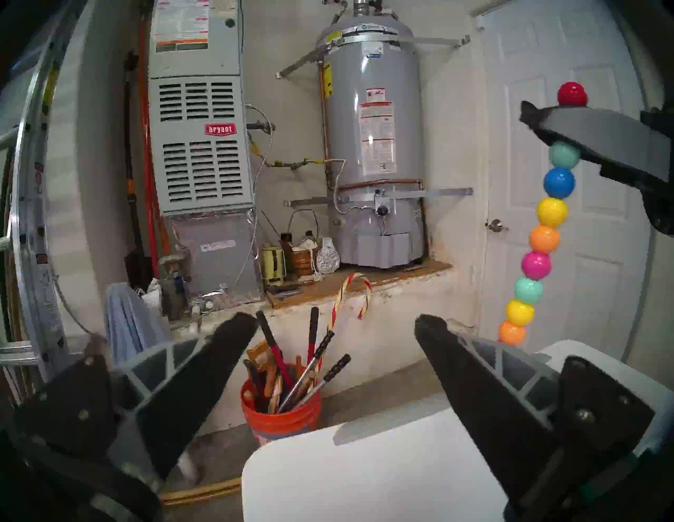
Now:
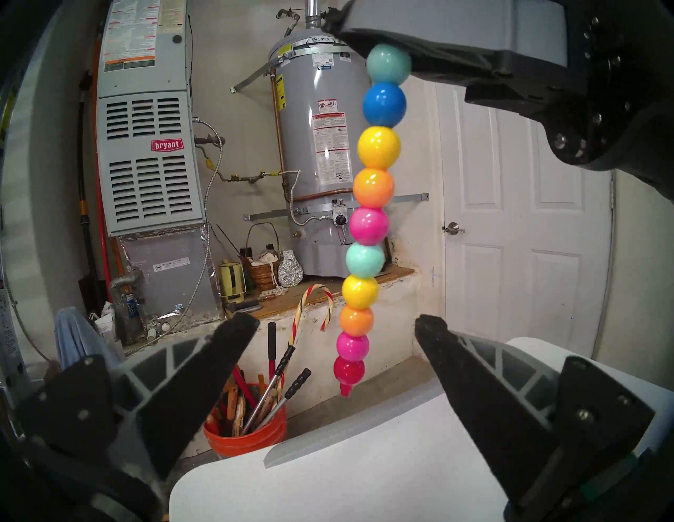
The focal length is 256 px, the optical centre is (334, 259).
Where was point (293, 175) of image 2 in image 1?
[338, 163]
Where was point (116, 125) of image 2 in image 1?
[169, 107]
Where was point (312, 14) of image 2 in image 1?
[360, 1]
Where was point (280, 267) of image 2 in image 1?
[318, 253]
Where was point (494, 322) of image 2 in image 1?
[530, 323]
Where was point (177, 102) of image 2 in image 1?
[231, 87]
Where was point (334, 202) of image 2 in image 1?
[377, 192]
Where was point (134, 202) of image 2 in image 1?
[187, 183]
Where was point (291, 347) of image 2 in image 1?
[330, 333]
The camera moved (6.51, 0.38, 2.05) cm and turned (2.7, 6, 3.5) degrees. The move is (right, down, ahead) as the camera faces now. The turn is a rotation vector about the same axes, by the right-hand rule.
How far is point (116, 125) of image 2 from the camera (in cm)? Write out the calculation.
In image 1: (169, 107)
Lens distortion: too large to triangulate
Estimated depth ≈ 75.2 cm
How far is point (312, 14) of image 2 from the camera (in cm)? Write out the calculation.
In image 1: (360, 1)
Lens distortion: too large to triangulate
Estimated depth ≈ 141.6 cm
